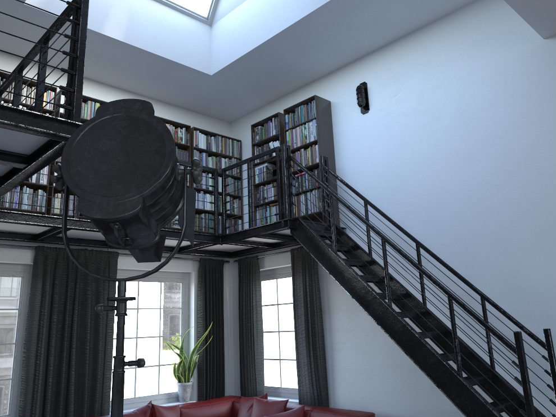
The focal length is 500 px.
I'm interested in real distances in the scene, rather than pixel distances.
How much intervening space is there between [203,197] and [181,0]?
8.24ft

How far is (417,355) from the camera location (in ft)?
13.2

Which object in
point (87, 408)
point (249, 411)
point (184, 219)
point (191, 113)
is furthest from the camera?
point (191, 113)

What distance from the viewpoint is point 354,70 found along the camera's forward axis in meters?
5.98

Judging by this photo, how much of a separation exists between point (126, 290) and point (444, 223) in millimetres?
3794

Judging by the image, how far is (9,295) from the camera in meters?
5.23

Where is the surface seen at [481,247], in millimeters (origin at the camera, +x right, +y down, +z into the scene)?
(1868, 359, 4602)

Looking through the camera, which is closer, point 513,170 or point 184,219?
point 184,219

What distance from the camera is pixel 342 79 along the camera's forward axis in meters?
6.10

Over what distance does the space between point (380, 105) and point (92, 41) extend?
3.27m

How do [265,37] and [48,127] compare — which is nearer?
[48,127]

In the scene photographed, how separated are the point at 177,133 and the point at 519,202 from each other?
167 inches

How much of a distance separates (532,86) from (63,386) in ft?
17.8

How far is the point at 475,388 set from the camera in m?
4.50

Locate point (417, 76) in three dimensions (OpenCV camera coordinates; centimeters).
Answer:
(151, -142, 533)

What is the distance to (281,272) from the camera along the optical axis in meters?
6.63

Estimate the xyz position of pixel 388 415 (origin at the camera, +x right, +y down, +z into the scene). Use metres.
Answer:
(1.10, 2.07, 5.09)

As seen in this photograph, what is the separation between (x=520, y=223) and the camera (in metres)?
4.38

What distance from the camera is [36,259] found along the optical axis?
527 cm

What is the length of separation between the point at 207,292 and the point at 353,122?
9.55 ft

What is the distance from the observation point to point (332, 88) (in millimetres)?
6205

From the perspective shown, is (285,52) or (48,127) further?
(285,52)

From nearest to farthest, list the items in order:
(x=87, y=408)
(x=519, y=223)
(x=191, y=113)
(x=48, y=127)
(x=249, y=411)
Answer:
(x=48, y=127) → (x=519, y=223) → (x=87, y=408) → (x=249, y=411) → (x=191, y=113)
